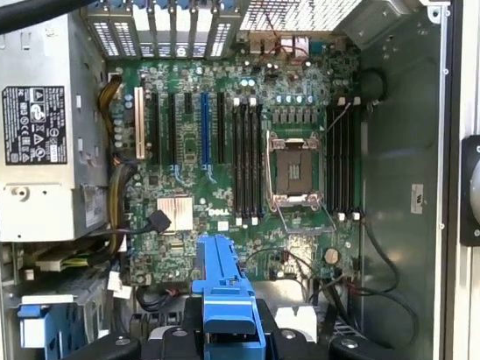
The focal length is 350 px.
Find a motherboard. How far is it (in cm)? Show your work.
Position in the image: (243, 142)
Endpoints: (233, 55), (242, 259)
Apparent size = √((242 − 233)² + (259 − 55)²) = 204 px
Actual size ≈ 26.5 cm
Distance = focal length × actual size / apparent size = 350 × 26.5 / 204 = 45.5 cm
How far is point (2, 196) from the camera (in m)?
0.29
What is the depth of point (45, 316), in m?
0.31
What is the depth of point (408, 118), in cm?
36.0
